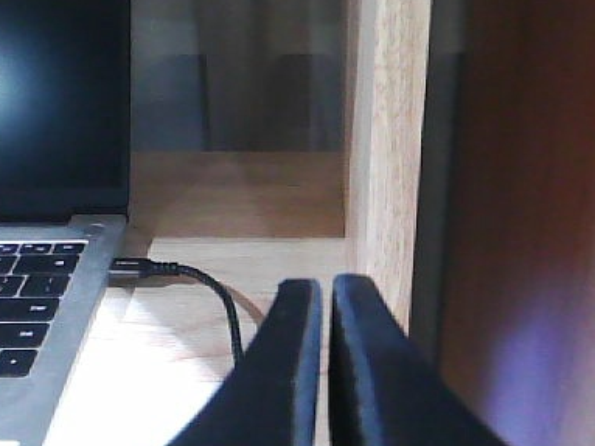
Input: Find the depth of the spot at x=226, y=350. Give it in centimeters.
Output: Around 39.2 centimeters.
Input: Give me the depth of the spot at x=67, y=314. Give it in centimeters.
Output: Around 40.3 centimeters.
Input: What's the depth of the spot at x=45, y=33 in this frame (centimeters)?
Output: That's 47.9 centimeters.
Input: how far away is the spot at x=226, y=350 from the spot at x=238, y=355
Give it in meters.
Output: 0.025 meters or so.
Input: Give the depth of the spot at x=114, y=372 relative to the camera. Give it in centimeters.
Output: The spot at x=114, y=372 sits about 38.1 centimeters away.
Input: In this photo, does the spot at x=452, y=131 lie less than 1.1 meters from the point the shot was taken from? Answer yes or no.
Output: Yes.
